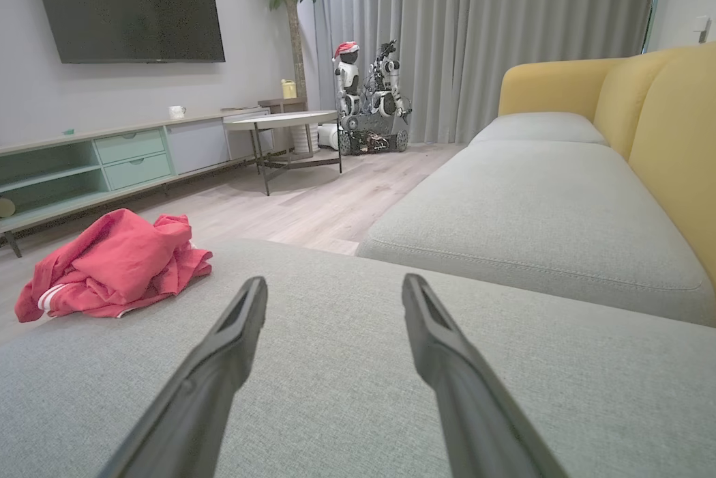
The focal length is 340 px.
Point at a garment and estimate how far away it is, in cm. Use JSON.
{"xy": [118, 263], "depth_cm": 40.5}
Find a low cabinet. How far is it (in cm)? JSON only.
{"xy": [91, 164], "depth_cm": 191.1}
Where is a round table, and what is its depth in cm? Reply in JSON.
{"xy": [281, 123], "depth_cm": 209.6}
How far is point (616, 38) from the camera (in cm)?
259.9
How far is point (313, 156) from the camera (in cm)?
339.1
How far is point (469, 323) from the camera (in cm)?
33.4
